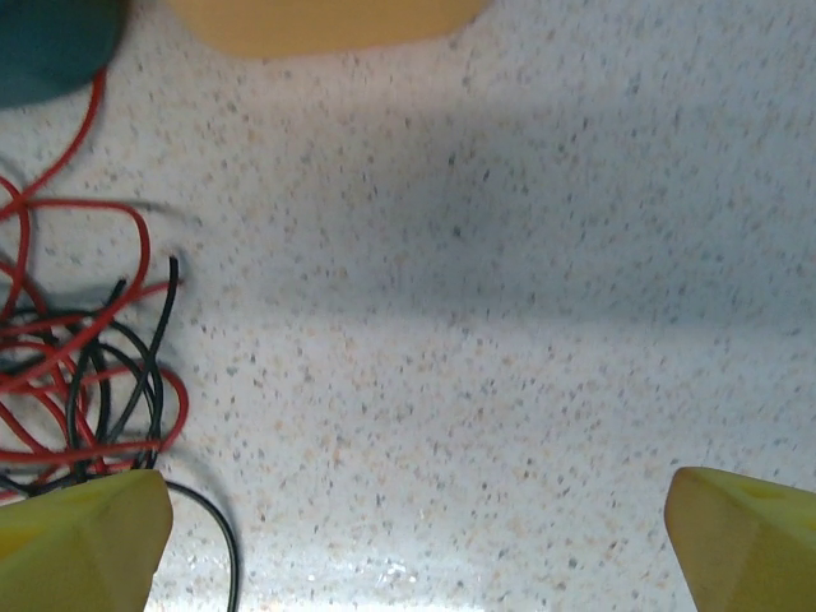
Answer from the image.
The gripper tips — how far from the teal bin at pixel (58, 43)? 20.6 cm
